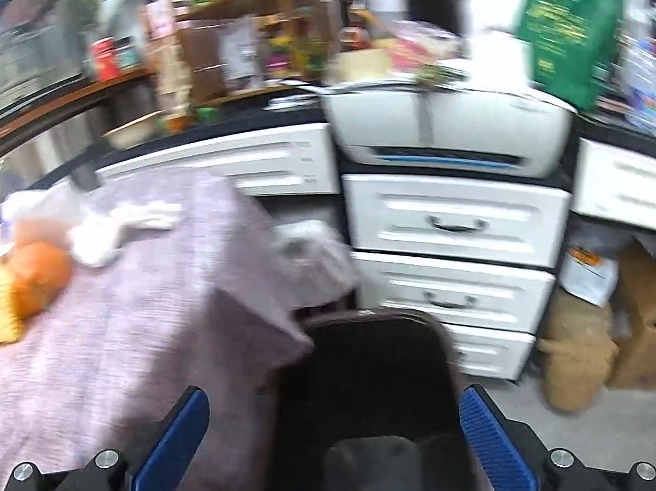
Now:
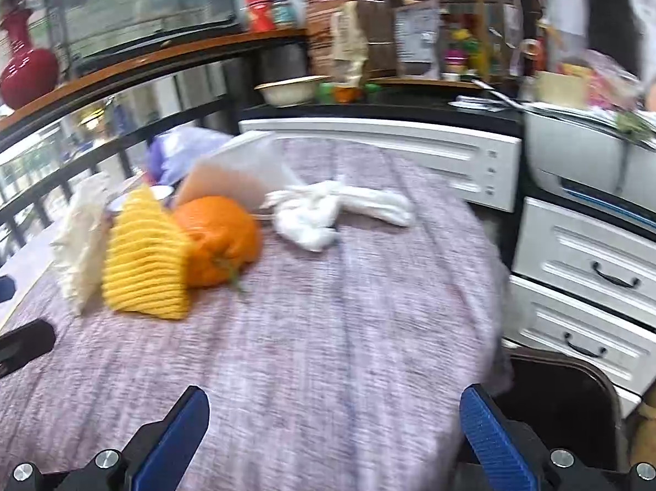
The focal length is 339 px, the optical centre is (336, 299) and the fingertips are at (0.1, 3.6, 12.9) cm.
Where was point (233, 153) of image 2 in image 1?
[41, 206]
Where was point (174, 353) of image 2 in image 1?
[13, 363]
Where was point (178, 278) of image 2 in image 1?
[10, 308]
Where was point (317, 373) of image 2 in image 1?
[80, 350]
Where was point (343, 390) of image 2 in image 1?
[91, 358]
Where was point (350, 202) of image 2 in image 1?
[127, 221]
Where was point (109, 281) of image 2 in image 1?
out of view
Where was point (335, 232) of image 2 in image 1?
[119, 249]
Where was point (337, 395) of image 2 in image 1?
[87, 362]
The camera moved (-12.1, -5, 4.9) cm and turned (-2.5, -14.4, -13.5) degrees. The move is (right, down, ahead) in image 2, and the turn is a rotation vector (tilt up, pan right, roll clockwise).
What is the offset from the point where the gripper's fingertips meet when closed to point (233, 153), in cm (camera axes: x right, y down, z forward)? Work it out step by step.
Match in image 1: (41, 206)
Lens distortion: too large to triangulate
Estimated depth ≈ 24.5 cm
Right of the camera ≈ -8.3 cm
Down from the camera ≈ -11.8 cm
From the fingertips = (right, down, depth) − fingertips = (-8.3, -11.8, 24.5) − (0.1, 3.6, 12.9) = (-8.4, -15.4, 11.6) cm
Is that point where the fingertips would close? no
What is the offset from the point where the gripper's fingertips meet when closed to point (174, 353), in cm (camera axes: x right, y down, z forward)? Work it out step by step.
Match in image 1: (13, 363)
Lens distortion: too large to triangulate
Estimated depth ≈ 19.9 cm
Right of the camera ≈ -10.5 cm
Down from the camera ≈ 3.5 cm
From the fingertips = (right, down, depth) − fingertips = (-10.5, 3.5, 19.9) − (0.1, 3.6, 12.9) = (-10.6, -0.1, 7.0) cm
Is that point where the fingertips would close? no
